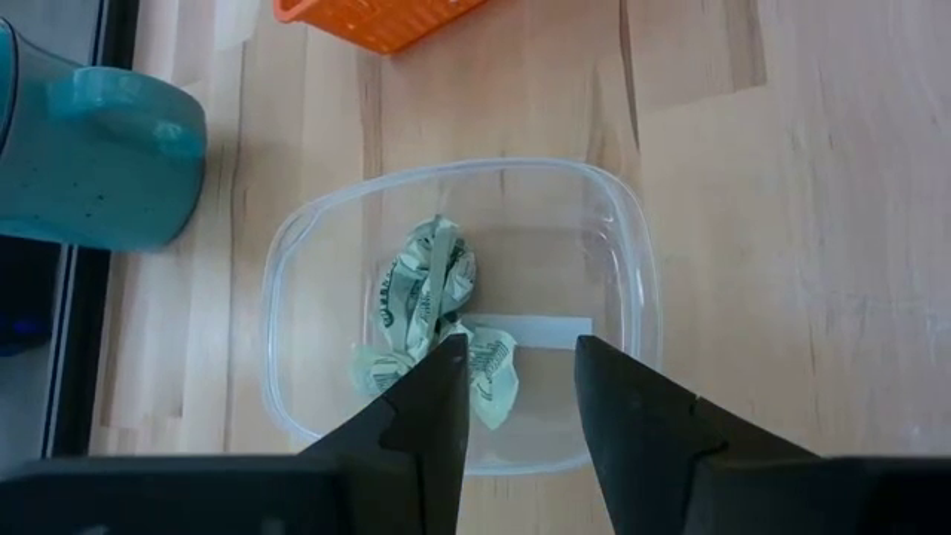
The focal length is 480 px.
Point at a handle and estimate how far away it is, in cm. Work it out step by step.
Pixel: (116, 98)
Opposite edges: (120, 139), (142, 74)
Span in pixels = √((142 - 120)² + (139 - 74)²) = 69 px
True span ≈ 3.5 cm
Distance = focal length × true span / span in pixels = 480 × 3.5 / 69 = 24.3 cm
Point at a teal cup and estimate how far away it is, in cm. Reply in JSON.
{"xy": [104, 141], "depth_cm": 24.2}
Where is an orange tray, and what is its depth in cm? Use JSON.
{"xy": [381, 24], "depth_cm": 21.4}
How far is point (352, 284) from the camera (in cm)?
23.3
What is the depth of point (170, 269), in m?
0.303
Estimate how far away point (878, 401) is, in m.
0.138
